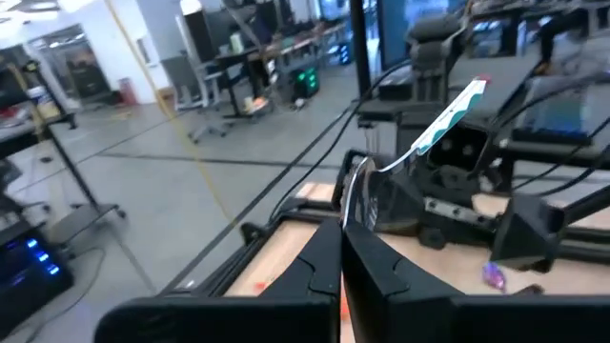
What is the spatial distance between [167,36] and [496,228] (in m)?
6.503

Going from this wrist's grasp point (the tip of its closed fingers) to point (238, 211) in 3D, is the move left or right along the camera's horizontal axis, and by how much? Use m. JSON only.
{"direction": "left", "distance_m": 0.563}

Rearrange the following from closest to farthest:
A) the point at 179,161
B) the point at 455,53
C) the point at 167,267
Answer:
the point at 455,53 → the point at 167,267 → the point at 179,161

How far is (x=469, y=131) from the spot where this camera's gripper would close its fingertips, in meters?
0.205

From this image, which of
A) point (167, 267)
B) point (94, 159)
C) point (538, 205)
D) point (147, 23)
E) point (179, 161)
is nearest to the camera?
point (538, 205)

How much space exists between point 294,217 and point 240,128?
3.755 metres

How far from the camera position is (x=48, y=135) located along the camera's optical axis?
234.6cm

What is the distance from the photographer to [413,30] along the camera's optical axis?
457 millimetres

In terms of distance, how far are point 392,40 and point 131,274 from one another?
84.08 inches

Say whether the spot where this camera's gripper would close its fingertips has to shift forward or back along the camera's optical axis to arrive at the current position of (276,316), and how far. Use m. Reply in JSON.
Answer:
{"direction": "back", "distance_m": 0.074}

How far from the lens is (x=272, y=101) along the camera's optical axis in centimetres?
466.3

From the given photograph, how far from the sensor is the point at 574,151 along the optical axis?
0.682 metres

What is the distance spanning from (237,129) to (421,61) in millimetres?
4134

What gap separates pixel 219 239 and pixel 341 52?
445.6 cm

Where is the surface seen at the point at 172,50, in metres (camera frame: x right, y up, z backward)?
(-2.490, 2.290, -5.674)

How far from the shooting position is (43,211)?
9.623 feet

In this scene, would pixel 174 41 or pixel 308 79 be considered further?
pixel 174 41

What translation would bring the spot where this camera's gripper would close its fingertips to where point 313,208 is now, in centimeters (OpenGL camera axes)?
(0.4, -6.7, -68.6)

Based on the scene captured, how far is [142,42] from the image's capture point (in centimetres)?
560.1

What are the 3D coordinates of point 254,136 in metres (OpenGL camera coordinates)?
(-0.672, 0.485, -3.956)

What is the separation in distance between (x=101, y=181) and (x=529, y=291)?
417.7 centimetres

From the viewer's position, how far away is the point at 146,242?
235.7 cm

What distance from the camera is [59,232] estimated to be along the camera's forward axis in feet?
8.119

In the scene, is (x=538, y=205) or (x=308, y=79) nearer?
(x=538, y=205)

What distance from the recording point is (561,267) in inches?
20.41

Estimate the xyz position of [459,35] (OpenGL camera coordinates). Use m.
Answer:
(0.213, 0.194, -0.427)

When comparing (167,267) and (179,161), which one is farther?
(179,161)
